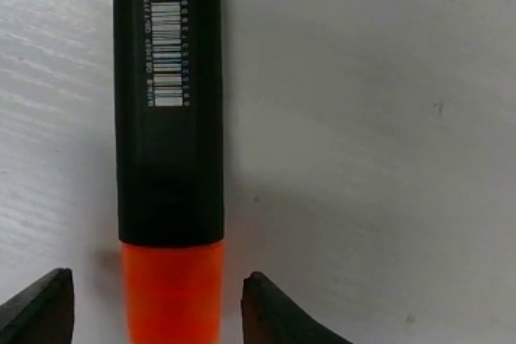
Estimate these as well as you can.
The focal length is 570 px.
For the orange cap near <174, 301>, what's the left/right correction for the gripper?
0.5 cm right, roughly.

